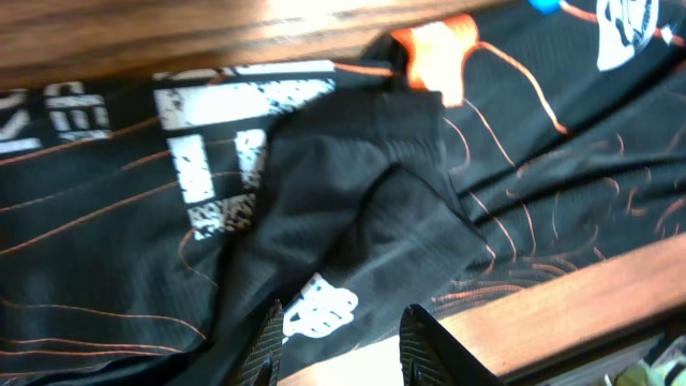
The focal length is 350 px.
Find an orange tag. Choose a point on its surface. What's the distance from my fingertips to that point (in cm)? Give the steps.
Where the fingertips would meet: pixel (340, 317), depth ~ 9.5 cm
Orange tag: pixel (440, 43), depth ~ 11.3 cm
Ahead = object depth - fingertip depth = 11.3 - 9.5 = 1.8 cm
Right of the fingertips ~ 3.2 cm
Down from the fingertips ~ -8.3 cm
Distance = sqrt(ahead**2 + right**2 + down**2) = sqrt(1.8**2 + 3.2**2 + (-8.3)**2) = 9.1 cm
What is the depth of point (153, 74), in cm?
10.1
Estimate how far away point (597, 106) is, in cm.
15.1
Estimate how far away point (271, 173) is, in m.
0.116
